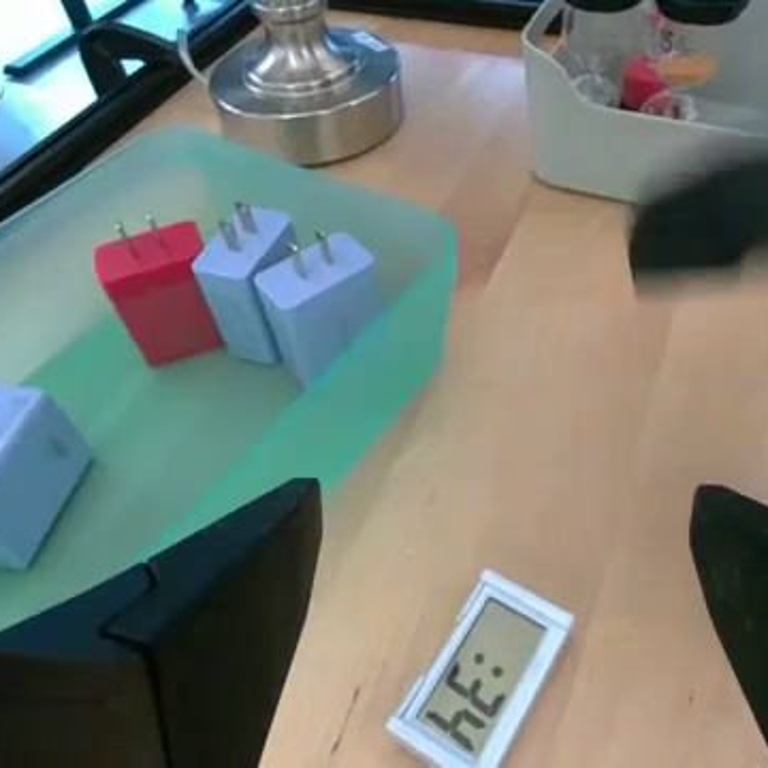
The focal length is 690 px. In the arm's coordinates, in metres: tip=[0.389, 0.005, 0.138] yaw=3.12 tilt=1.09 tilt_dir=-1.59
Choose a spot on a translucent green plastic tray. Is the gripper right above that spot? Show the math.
Translucent green plastic tray: pixel (203, 427)
Where the gripper would land: (482, 751)
Offset right in the image: about -0.119 m
Offset up in the image: about 0.137 m
Image right, in the arm's axes = (cos(yaw), sin(yaw)) = (cos(3.12), sin(3.12)) = (-1.000, 0.022)
Image up, in the arm's axes = (-sin(yaw), cos(yaw)) = (-0.022, -1.000)
Move = offset right * image right + offset up * image up = -0.119 * (-1.000, 0.022) + 0.137 * (-0.022, -1.000) = (0.116, -0.140) m
Target = tip + move = (0.389, 0.005) + (0.116, -0.140) = (0.505, -0.135) m
Length of the move = sqrt(0.116^2 + (-0.140)^2) = 0.182 m
Lined up (within 0.02 m)? 0.182 >= 0.02, so no
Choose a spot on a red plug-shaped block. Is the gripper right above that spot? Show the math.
Red plug-shaped block: pixel (146, 276)
Where the gripper would land: (482, 751)
Offset right in the image: about -0.137 m
Offset up in the image: about 0.175 m
Image right, in the arm's axes = (cos(yaw), sin(yaw)) = (cos(3.12), sin(3.12)) = (-1.000, 0.022)
Image up, in the arm's axes = (-sin(yaw), cos(yaw)) = (-0.022, -1.000)
Move = offset right * image right + offset up * image up = -0.137 * (-1.000, 0.022) + 0.175 * (-0.022, -1.000) = (0.133, -0.178) m
Target = tip + move = (0.389, 0.005) + (0.133, -0.178) = (0.522, -0.173) m
Length of the move = sqrt(0.133^2 + (-0.178)^2) = 0.222 m
Lined up (within 0.02 m)? 0.222 >= 0.02, so no
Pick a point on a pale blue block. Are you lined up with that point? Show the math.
Pale blue block: pixel (321, 306)
Where the gripper would land: (482, 751)
Offset right in the image: about -0.060 m
Offset up in the image: about 0.158 m
Image right, in the arm's axes = (cos(yaw), sin(yaw)) = (cos(3.12), sin(3.12)) = (-1.000, 0.022)
Image up, in the arm's axes = (-sin(yaw), cos(yaw)) = (-0.022, -1.000)
Move = offset right * image right + offset up * image up = -0.060 * (-1.000, 0.022) + 0.158 * (-0.022, -1.000) = (0.057, -0.159) m
Target = tip + move = (0.389, 0.005) + (0.057, -0.159) = (0.446, -0.154) m
Length of the move = sqrt(0.057^2 + (-0.159)^2) = 0.169 m
Lined up (within 0.02 m)? 0.169 >= 0.02, so no
